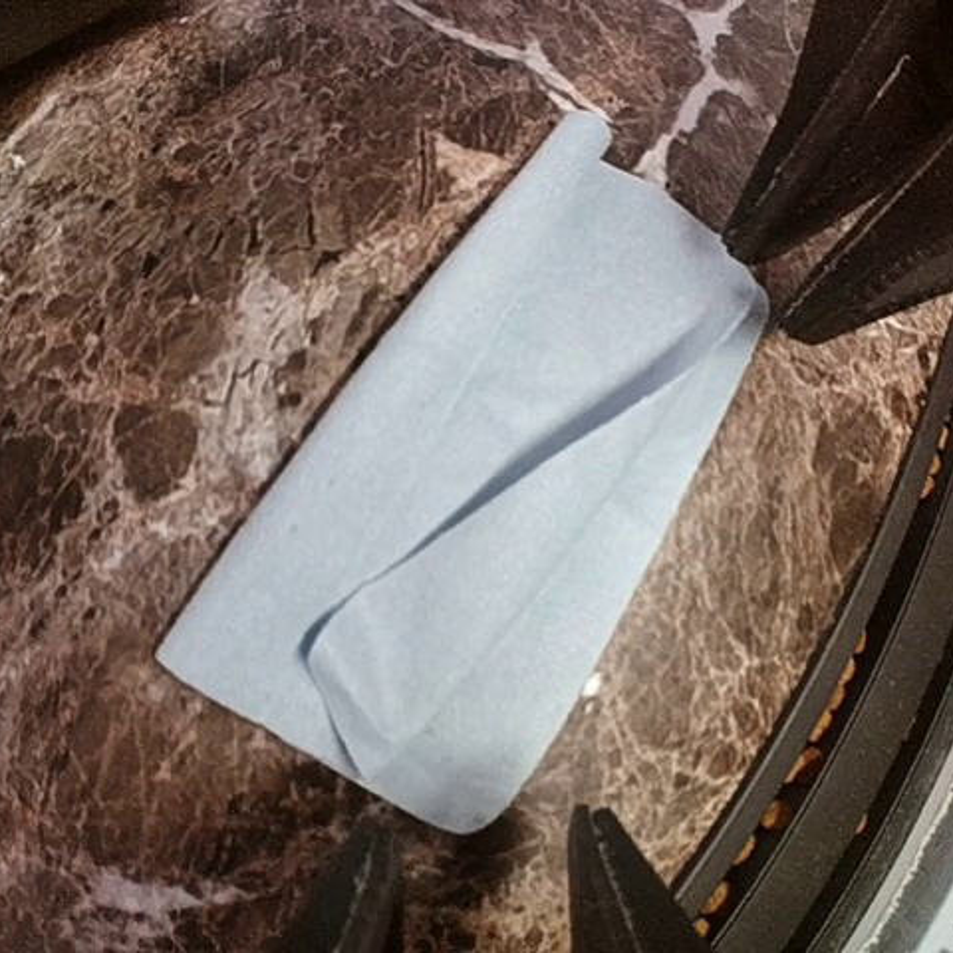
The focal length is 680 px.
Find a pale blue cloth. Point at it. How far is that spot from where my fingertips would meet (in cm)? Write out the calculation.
Where the fingertips would meet: at (487, 840), depth ≈ 9.2 cm
Pale blue cloth: at (406, 614), depth ≈ 11.2 cm
Forward = object depth - fingertip depth = 11.2 - 9.2 = 2.0 cm
Right of the fingertips ≈ -1.3 cm
Down from the fingertips ≈ -3.2 cm
Straight-line distance = sqrt(forward^2 + right^2 + down^2) = sqrt(2.0^2 + (-1.3)^2 + (-3.2)^2) = 4.0 cm
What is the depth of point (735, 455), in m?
0.136
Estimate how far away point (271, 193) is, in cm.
12.2
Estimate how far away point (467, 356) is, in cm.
12.3
